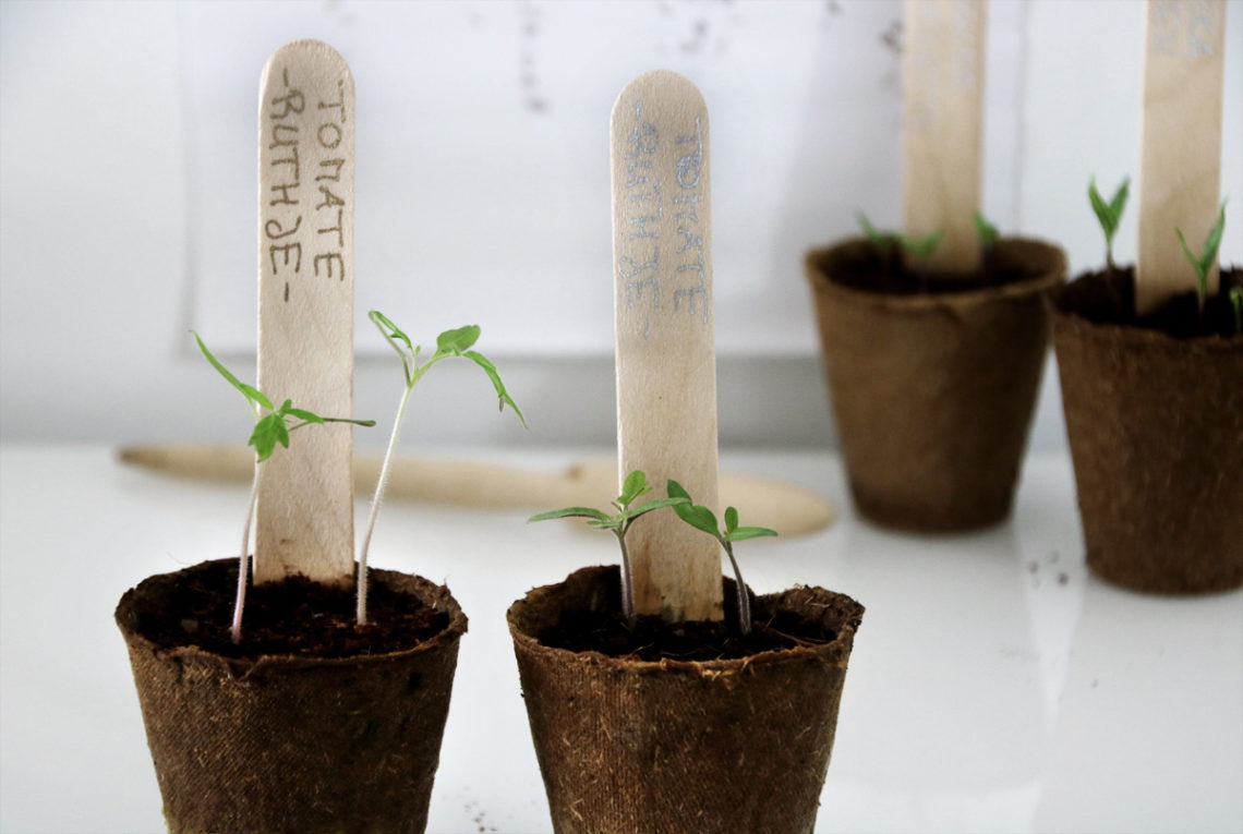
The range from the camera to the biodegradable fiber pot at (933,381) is 52.9 cm.
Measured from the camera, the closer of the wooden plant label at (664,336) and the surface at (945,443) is the wooden plant label at (664,336).
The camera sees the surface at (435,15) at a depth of 54.9 cm.
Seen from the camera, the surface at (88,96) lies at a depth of 54.3 cm.
